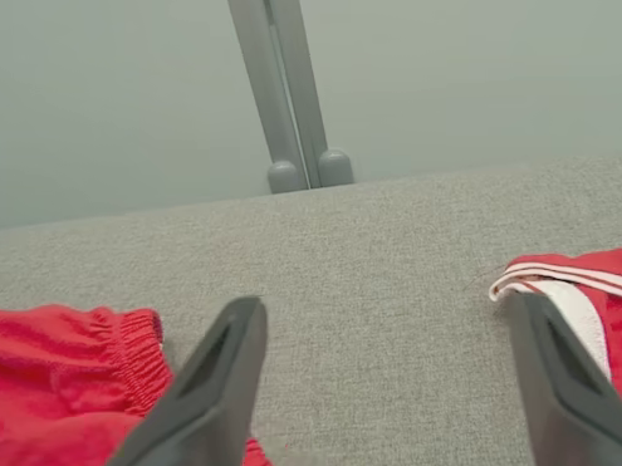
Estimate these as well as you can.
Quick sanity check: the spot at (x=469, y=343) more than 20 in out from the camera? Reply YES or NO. NO
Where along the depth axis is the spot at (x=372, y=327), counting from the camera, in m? It's roughly 0.291 m from the lens.
